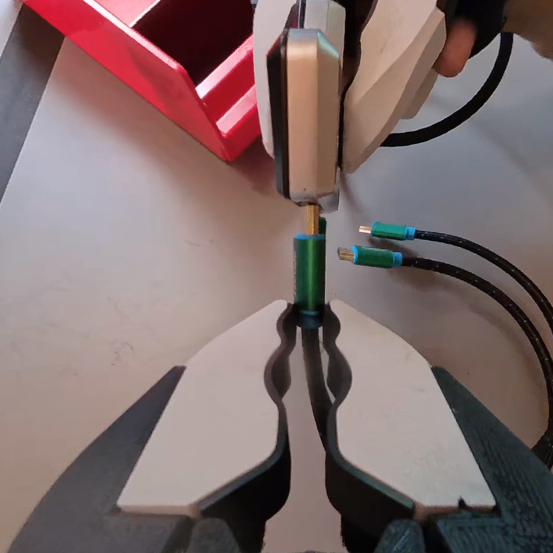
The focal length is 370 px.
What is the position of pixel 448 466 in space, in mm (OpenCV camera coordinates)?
(33, 36, 63)

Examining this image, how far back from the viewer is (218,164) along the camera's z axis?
0.34 m

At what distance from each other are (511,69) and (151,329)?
1.268ft

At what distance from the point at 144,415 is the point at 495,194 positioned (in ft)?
1.08

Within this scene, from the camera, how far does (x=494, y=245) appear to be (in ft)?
0.98

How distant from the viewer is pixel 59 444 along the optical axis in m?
0.28

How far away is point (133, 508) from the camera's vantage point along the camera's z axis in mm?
60

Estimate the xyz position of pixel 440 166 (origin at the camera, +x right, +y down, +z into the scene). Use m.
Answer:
(0.143, -0.090, 0.324)

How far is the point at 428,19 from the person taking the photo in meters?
0.13

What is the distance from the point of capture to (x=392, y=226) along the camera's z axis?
0.939ft

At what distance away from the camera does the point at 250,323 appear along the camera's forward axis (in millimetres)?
111

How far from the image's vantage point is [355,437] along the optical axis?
70 mm

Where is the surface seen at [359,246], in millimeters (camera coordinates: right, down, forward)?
(65, -19, 283)

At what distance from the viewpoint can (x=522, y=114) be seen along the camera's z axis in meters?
0.33
